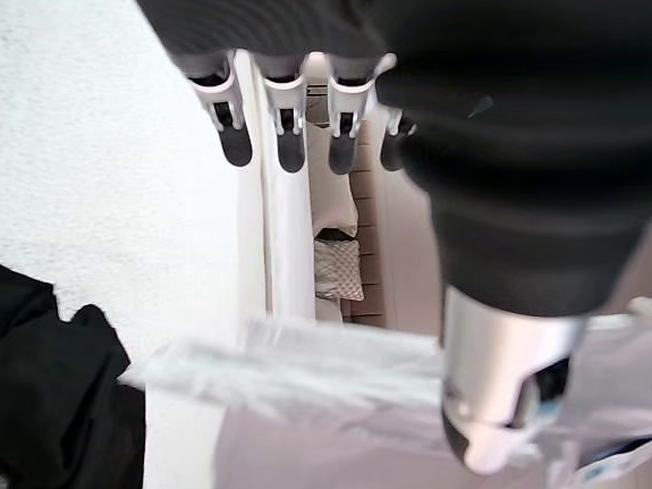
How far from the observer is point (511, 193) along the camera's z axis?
68 mm

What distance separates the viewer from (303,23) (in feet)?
0.257

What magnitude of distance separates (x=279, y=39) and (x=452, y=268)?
0.067 meters

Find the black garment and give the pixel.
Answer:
[37,404]

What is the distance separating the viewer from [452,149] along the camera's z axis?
0.072 metres

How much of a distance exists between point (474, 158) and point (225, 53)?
7.6 centimetres

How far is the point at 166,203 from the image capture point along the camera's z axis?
61.7 cm

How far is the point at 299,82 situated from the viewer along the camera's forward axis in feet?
0.472

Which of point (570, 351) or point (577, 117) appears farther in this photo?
point (570, 351)

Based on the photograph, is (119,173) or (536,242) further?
(119,173)

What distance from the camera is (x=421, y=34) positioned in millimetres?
62

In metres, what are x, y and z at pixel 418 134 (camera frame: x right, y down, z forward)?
(0.020, -0.023, 0.077)

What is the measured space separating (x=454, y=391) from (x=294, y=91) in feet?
0.412

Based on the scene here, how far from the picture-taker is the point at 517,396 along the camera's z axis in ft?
0.300

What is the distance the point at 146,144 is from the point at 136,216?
0.125 m

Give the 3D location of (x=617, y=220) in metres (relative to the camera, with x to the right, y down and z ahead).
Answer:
(0.053, -0.004, 0.064)

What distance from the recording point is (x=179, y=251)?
63.9 centimetres

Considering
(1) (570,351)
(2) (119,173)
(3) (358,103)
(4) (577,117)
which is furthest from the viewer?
(2) (119,173)
